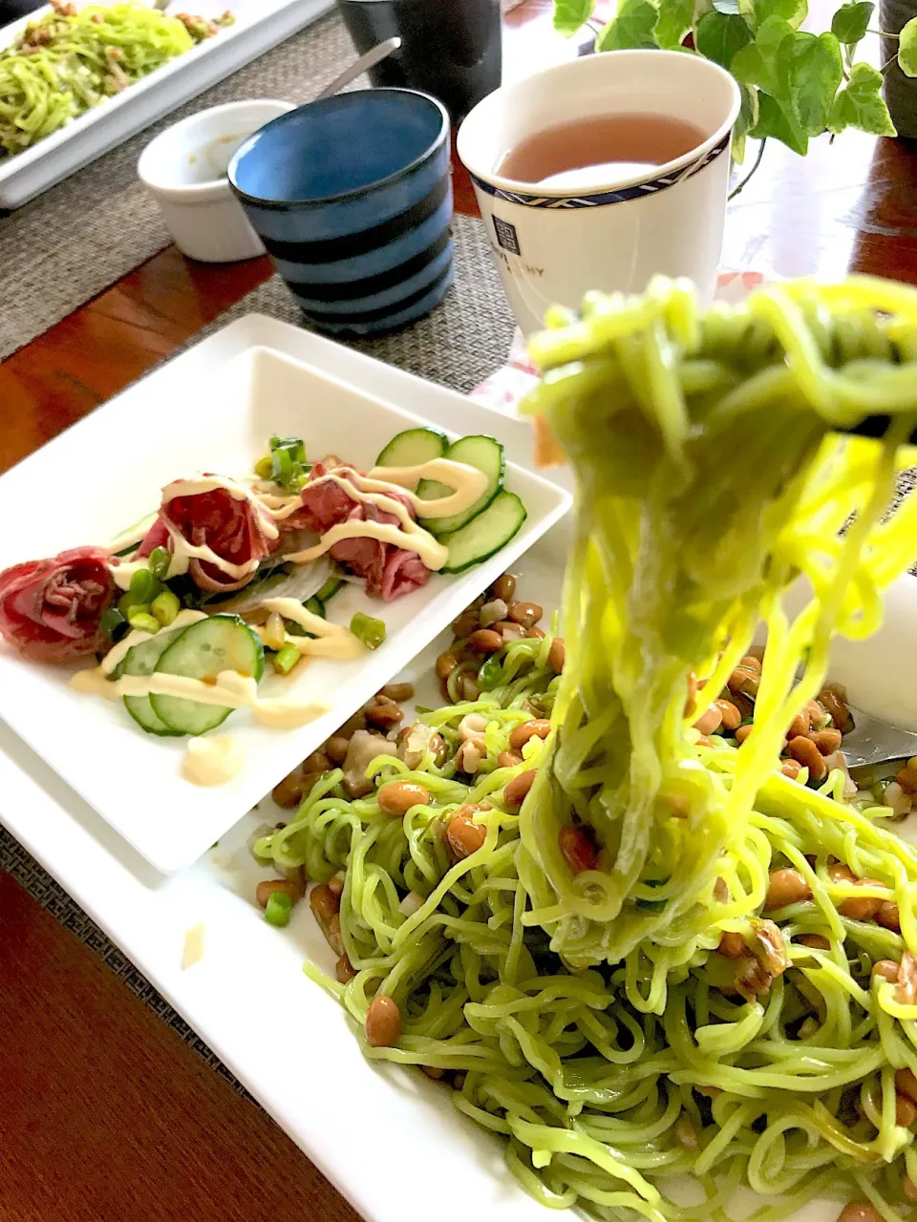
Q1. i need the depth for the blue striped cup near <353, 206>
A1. 44.6 centimeters.

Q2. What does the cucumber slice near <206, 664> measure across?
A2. 3.8 centimeters.

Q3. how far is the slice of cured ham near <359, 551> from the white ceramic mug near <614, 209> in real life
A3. 12.6 centimeters.

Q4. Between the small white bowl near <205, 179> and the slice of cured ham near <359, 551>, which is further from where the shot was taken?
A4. The small white bowl.

